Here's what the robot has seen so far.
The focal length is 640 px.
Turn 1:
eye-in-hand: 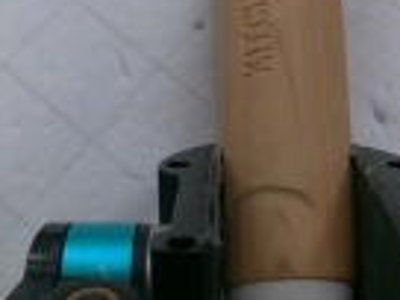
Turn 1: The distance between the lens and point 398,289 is 7.3 centimeters.
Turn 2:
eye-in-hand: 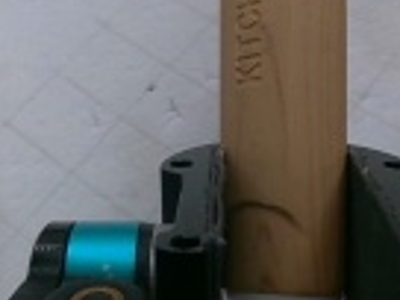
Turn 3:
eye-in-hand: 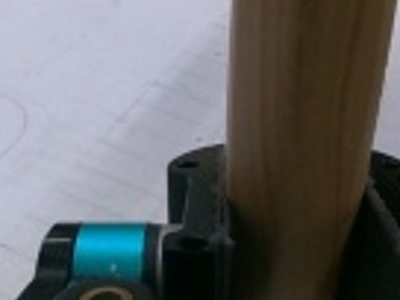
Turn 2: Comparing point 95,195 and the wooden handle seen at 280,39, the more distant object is point 95,195.
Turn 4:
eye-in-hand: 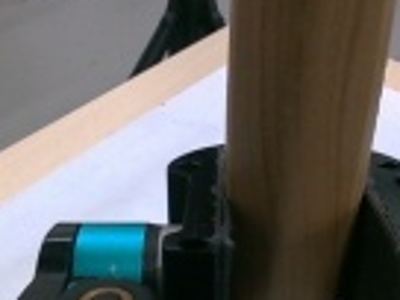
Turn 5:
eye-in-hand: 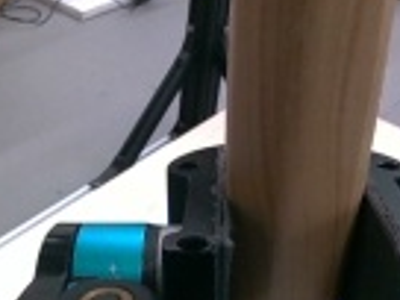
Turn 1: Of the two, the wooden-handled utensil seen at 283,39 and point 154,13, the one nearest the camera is the wooden-handled utensil seen at 283,39.
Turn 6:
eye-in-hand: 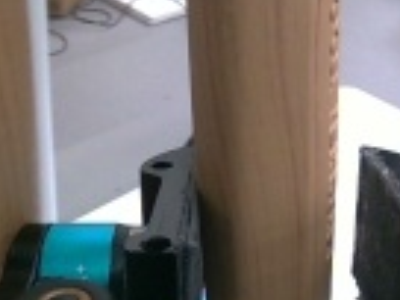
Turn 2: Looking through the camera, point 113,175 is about 16.2 centimeters away.
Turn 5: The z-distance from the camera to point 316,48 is 7.4 centimeters.
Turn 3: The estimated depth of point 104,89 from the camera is 35.8 centimeters.
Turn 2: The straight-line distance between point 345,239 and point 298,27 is 3.2 centimeters.
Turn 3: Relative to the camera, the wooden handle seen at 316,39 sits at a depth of 7.4 centimeters.
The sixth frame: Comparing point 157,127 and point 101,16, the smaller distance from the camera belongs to point 157,127.
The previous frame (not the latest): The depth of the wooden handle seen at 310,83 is 7.6 centimeters.
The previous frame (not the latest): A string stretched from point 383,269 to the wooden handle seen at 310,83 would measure 2.6 centimeters.
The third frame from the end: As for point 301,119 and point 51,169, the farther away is point 51,169.
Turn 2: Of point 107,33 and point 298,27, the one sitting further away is point 107,33.
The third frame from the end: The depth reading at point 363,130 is 8.2 centimeters.
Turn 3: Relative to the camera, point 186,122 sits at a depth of 34.6 centimeters.
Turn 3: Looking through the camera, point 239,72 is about 8.0 centimeters away.
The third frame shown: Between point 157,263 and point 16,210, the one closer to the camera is point 157,263.
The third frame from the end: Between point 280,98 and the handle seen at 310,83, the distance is 0.4 centimeters.
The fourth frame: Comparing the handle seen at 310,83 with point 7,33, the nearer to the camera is the handle seen at 310,83.
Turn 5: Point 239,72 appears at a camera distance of 8.0 centimeters.
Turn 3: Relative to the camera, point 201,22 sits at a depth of 42.4 centimeters.
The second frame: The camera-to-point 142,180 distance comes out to 16.1 centimeters.
